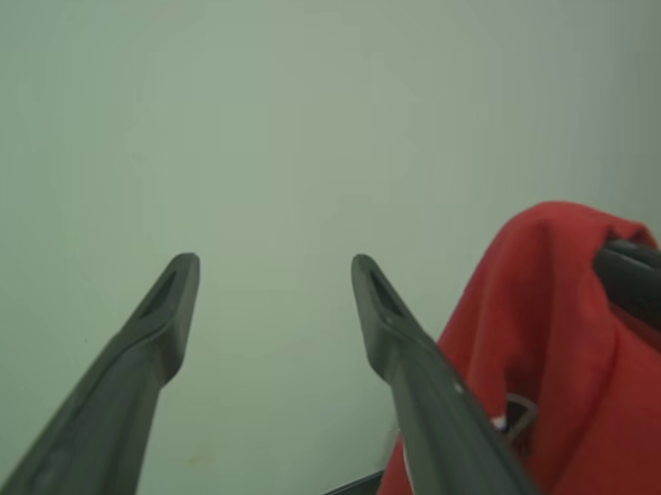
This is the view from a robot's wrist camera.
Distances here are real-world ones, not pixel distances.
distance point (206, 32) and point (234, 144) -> approximately 12.1cm
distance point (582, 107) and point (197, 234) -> approximately 67.9cm
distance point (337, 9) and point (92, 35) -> approximately 27.8cm
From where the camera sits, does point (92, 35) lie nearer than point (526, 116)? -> yes
